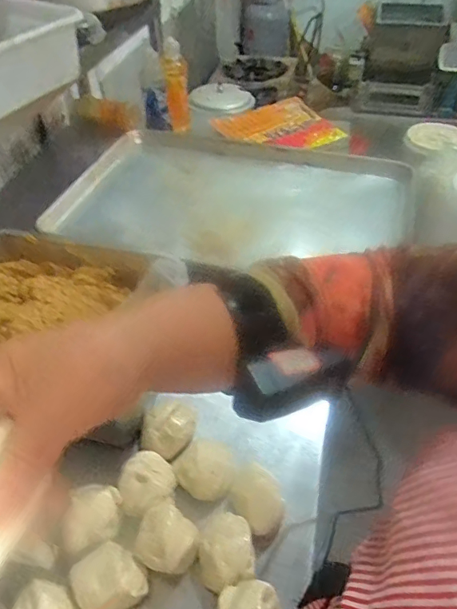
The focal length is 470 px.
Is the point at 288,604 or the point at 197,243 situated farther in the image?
the point at 197,243

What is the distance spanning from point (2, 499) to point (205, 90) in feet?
6.281

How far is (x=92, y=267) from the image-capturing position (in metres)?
0.727

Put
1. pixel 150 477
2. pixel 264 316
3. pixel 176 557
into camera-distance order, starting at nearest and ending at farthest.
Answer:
pixel 264 316
pixel 176 557
pixel 150 477

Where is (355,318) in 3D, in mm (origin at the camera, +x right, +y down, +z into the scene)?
(79, 9, 296)

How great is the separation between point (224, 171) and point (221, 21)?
74.69 inches

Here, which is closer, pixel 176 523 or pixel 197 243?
pixel 176 523

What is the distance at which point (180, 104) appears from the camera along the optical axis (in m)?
1.215

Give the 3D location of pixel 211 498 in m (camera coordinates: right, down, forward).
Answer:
(-0.020, 0.230, 0.563)

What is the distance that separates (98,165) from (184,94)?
0.419m

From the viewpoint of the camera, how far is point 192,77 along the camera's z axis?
2290 mm

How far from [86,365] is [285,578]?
1.390 ft

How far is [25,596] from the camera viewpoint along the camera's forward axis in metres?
0.488

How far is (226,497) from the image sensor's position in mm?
562

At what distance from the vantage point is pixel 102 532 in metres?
0.530

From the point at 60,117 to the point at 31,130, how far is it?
184mm

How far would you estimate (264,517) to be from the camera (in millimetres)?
560

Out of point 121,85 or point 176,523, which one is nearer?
point 176,523

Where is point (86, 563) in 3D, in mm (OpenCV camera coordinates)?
(-150, 274, 503)

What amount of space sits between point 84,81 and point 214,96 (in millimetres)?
660

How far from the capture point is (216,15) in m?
2.333

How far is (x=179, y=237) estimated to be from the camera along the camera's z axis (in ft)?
2.618

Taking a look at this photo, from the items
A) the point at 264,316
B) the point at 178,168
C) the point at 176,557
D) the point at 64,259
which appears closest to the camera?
the point at 264,316
